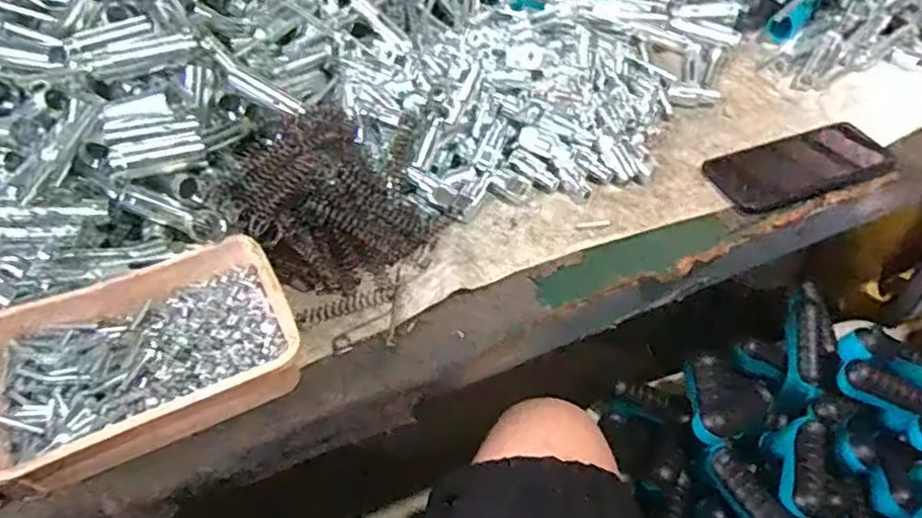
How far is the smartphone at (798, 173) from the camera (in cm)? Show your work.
Edges: (720, 193), (881, 145)
Physical span across the line of sight ≈ 15.4 cm
Span in the image = √((881 - 720)² + (193 - 145)²) = 168 px
Focal length ≈ 660 px
Depth = focal length × physical span / span in the image = 660 × 15.4 / 168 = 60.5 cm
